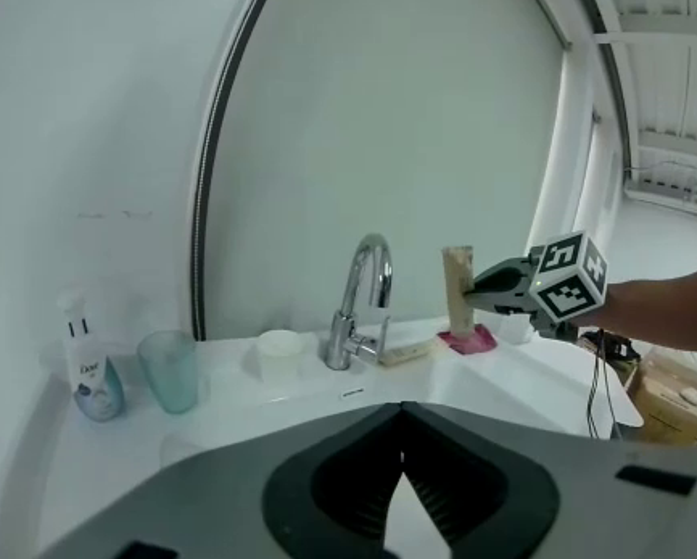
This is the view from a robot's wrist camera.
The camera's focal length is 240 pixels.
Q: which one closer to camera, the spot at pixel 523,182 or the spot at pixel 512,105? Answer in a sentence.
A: In the comparison between the spot at pixel 523,182 and the spot at pixel 512,105, the closer to the camera is the spot at pixel 512,105.
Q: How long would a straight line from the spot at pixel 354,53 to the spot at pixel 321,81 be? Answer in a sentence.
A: The spot at pixel 354,53 and the spot at pixel 321,81 sit about 12.5 cm from each other.
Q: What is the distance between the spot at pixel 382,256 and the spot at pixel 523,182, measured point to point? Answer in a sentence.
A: From the spot at pixel 382,256 to the spot at pixel 523,182 it is 120.2 cm.
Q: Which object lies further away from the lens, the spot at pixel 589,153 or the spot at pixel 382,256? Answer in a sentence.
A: Comparing the spot at pixel 589,153 with the spot at pixel 382,256, the object at greater depth is the spot at pixel 589,153.
